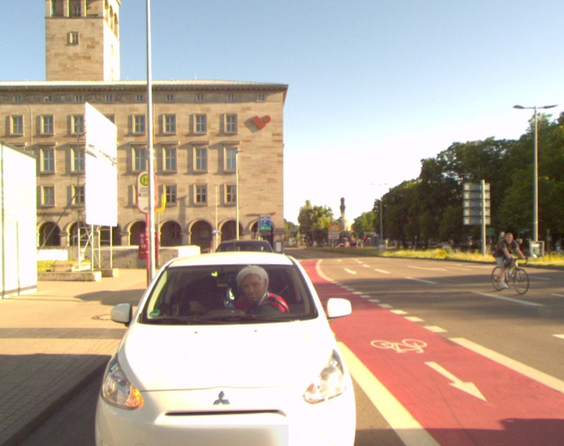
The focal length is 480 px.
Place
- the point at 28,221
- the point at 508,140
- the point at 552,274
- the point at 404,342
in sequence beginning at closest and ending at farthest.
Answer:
1. the point at 404,342
2. the point at 28,221
3. the point at 552,274
4. the point at 508,140

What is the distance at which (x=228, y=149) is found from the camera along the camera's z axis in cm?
5655

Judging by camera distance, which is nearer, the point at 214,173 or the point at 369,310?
the point at 369,310

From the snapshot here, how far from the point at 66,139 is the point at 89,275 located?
4252 cm

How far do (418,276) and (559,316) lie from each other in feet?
34.8

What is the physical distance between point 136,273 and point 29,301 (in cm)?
1173

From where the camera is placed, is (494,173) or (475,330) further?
(494,173)

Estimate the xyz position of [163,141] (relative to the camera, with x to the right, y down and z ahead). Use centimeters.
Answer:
(-1391, -944, 5551)

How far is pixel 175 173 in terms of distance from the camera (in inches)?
2193

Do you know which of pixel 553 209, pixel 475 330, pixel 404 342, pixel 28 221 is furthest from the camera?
pixel 553 209

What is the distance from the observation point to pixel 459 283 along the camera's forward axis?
1704 cm

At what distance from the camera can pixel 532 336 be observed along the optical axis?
796cm

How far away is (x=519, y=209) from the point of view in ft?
183

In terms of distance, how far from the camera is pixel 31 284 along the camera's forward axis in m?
13.9

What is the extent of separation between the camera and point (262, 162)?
5643 centimetres

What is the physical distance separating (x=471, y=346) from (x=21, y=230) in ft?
40.2

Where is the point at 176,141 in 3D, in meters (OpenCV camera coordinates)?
(-12.49, -9.44, 55.64)

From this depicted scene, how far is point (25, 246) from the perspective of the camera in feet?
44.6

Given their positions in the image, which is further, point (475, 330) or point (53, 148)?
point (53, 148)

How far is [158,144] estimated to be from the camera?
55718mm

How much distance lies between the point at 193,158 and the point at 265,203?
1007 centimetres

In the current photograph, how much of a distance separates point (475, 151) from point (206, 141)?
45983 mm

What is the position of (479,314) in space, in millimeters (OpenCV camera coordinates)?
(4157, 1956, 10204)
